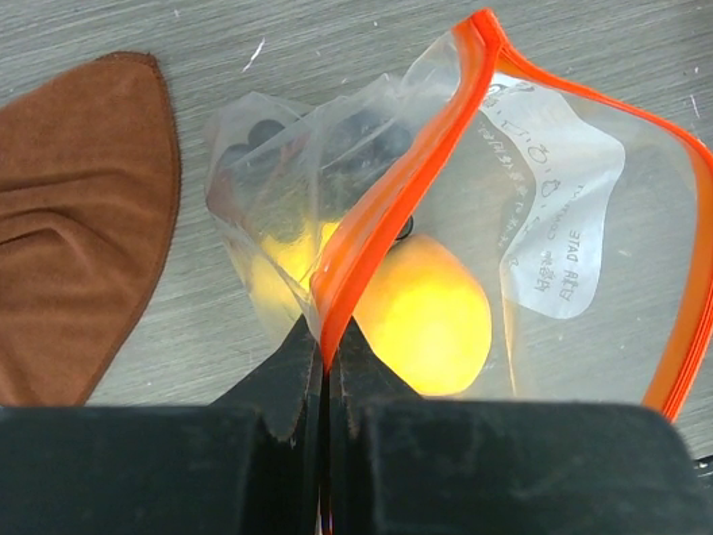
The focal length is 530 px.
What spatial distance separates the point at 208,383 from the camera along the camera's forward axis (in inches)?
14.59

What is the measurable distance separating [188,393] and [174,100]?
0.20 m

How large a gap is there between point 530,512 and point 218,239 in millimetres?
343

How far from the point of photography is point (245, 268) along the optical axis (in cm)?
35.6

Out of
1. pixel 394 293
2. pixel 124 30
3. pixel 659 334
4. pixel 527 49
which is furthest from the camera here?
pixel 659 334

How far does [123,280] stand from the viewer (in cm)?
34.9

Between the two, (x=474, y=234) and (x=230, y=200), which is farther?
(x=474, y=234)

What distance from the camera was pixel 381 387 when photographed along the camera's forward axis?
0.297 feet

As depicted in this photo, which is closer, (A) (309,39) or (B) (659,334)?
(A) (309,39)

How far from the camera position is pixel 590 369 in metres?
0.40

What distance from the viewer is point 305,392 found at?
0.283ft

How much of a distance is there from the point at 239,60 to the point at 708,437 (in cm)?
45.0

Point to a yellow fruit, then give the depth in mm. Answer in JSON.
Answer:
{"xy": [424, 312], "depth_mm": 281}

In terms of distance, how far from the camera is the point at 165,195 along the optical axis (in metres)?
0.34

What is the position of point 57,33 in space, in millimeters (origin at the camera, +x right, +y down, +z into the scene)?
(-192, -150, 326)

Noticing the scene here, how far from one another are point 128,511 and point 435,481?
0.060 feet

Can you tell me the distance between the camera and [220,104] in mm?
344

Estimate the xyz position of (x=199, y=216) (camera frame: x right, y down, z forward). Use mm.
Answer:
(-106, -34, 353)
